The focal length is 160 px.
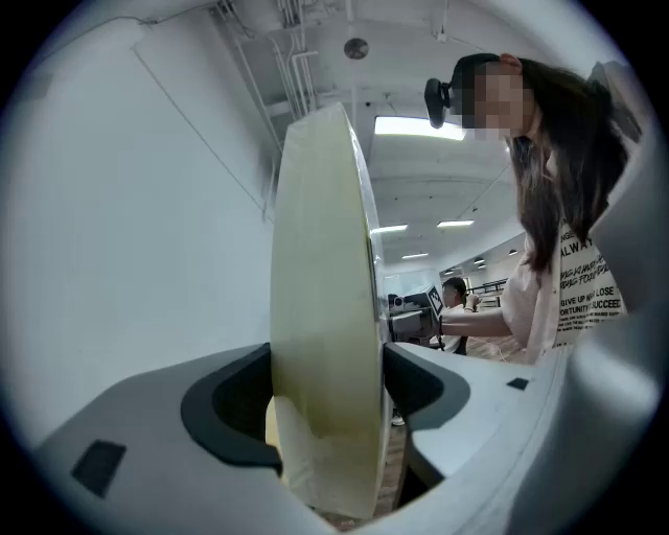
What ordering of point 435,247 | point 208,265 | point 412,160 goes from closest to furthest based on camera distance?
point 208,265 → point 412,160 → point 435,247

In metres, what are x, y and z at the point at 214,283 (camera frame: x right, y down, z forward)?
(-0.693, 0.098, 0.785)

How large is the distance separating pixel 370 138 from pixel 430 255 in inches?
199.72

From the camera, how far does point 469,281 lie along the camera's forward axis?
6186 mm

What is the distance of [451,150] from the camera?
6.751 feet

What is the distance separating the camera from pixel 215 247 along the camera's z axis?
814 mm

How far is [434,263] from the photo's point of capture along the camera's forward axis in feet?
18.56

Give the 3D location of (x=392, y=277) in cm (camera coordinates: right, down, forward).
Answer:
(223.3, 40.5, 584.8)

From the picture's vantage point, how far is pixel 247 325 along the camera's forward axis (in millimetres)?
1043

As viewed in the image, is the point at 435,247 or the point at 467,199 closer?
the point at 467,199

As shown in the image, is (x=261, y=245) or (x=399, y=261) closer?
(x=261, y=245)

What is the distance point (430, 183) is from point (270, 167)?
3191 mm

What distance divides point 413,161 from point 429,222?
2833 mm

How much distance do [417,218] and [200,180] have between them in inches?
204.09

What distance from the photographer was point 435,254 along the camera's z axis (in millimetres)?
5587

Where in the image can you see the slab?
(320, 261)

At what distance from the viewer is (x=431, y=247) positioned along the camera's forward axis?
5.47 meters

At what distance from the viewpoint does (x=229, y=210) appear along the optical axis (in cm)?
94.5
